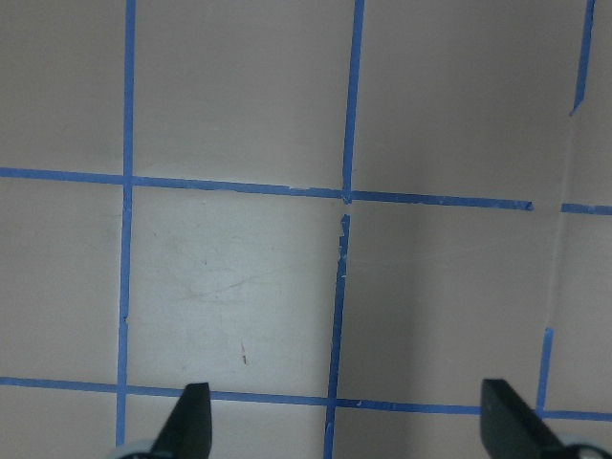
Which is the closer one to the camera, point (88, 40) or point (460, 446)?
point (88, 40)

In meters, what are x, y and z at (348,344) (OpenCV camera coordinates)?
(0.045, 0.128, 0.501)

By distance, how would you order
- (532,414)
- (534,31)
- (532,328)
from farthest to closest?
(532,328), (534,31), (532,414)

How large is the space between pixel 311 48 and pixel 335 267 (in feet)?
0.78

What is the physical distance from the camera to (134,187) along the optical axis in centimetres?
48.3

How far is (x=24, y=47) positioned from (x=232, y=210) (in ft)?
0.92

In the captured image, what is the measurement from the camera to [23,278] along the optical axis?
0.49 metres

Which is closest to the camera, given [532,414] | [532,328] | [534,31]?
[532,414]

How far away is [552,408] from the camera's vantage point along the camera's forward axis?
0.51 m

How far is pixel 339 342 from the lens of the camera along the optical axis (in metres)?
0.50

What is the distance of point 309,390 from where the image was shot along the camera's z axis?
50.7 centimetres

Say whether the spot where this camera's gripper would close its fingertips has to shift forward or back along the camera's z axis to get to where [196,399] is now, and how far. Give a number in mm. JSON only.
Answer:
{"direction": "back", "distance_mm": 28}

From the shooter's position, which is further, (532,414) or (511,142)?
(511,142)

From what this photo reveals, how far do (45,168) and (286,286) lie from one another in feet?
0.96

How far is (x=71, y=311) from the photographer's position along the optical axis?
0.50 metres

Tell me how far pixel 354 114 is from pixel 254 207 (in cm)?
14.7

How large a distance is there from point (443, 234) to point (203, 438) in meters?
0.40

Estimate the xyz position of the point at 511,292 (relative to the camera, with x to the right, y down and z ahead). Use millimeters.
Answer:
(226, 68, 495)

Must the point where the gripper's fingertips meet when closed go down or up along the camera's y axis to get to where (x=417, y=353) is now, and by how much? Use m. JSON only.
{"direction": "down", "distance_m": 0.081}

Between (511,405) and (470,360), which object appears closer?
(511,405)

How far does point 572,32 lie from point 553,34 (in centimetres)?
2.0

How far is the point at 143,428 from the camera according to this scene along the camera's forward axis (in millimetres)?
511

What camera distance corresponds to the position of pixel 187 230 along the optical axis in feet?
1.60

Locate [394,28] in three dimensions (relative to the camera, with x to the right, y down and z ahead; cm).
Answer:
(9.0, -21.3, 46.5)

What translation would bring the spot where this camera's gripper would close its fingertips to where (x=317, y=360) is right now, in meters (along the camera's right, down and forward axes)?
(-0.002, 0.090, 0.343)

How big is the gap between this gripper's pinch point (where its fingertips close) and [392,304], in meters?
0.35

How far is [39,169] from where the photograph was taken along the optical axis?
0.48m
